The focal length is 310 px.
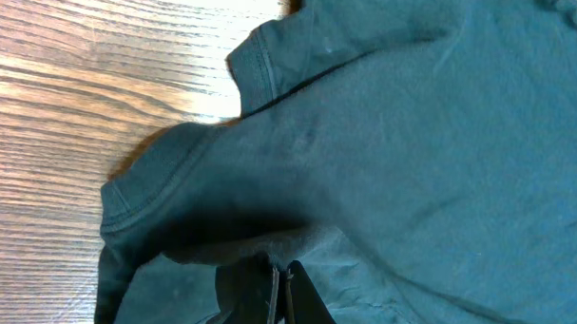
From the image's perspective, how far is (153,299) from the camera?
0.541 ft

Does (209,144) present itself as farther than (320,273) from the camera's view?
No

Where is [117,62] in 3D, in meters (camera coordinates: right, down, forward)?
(-0.086, -0.050, 0.153)

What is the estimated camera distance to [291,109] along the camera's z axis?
0.573 feet

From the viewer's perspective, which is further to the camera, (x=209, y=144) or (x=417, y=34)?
(x=417, y=34)

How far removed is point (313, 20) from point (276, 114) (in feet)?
0.183

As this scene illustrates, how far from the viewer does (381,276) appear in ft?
0.723

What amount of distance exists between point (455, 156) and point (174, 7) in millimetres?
202

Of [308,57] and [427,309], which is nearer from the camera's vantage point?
[308,57]

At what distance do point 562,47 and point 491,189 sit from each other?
0.116 metres

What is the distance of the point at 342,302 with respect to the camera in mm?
215

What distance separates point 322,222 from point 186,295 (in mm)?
91

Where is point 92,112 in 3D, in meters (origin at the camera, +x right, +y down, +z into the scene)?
(-0.099, -0.025, 0.153)

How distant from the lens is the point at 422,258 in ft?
0.743

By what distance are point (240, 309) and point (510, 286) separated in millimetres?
285

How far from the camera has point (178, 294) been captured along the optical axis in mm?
168

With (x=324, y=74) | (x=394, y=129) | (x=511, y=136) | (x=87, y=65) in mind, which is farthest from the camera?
(x=511, y=136)

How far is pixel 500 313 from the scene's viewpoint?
0.261 m

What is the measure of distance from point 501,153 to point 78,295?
0.955 ft

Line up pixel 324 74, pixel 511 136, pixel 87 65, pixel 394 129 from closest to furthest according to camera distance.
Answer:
pixel 87 65 < pixel 324 74 < pixel 394 129 < pixel 511 136

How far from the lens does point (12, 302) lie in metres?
0.156

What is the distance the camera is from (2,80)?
0.141m

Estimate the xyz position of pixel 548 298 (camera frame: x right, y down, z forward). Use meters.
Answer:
(0.229, 0.120, 0.271)
